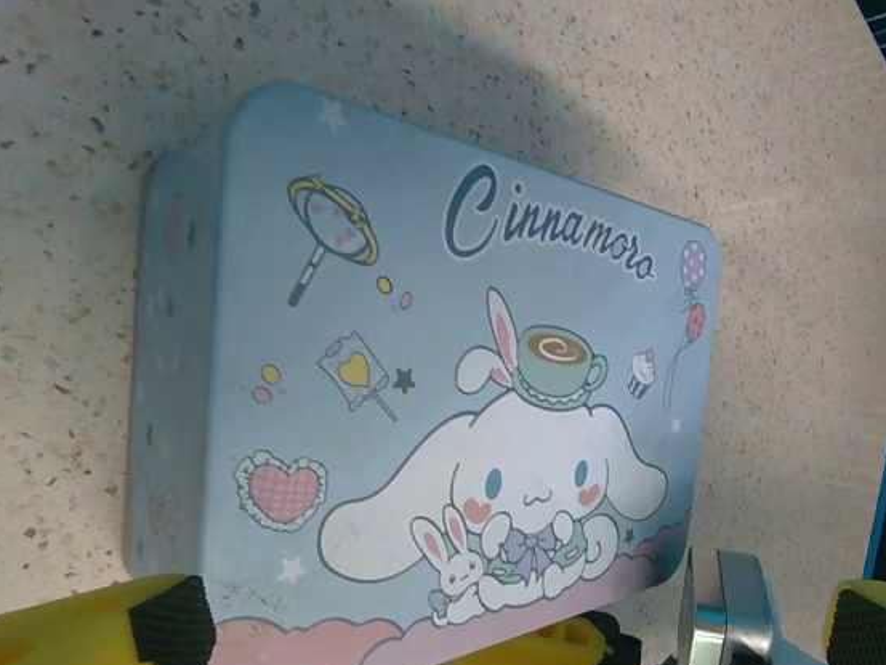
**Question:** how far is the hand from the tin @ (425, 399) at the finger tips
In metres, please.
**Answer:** 0.063

